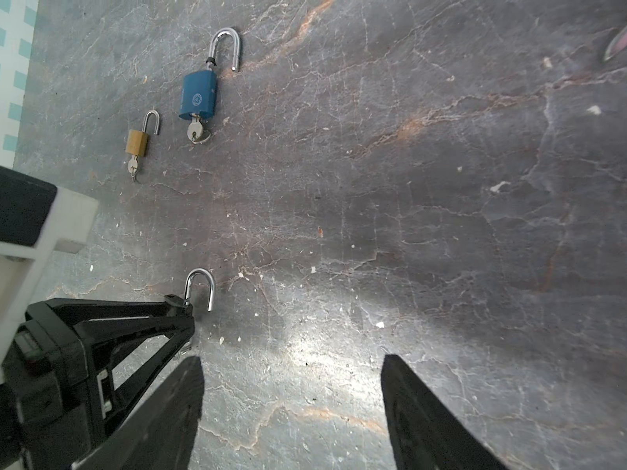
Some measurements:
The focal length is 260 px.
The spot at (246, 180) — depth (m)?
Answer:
0.212m
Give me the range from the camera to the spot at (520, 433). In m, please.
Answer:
0.138m
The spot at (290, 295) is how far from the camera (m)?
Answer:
0.191m
